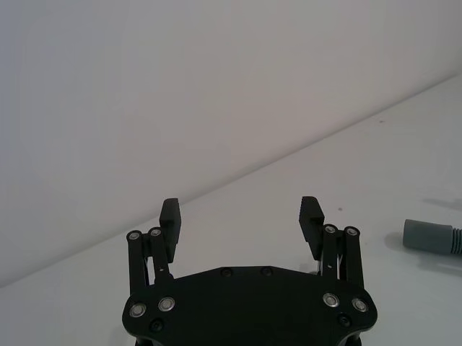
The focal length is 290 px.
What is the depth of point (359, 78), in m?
0.528
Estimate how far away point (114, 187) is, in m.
0.335
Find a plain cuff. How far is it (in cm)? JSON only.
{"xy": [426, 236], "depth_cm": 27.5}
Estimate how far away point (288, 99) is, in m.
0.445
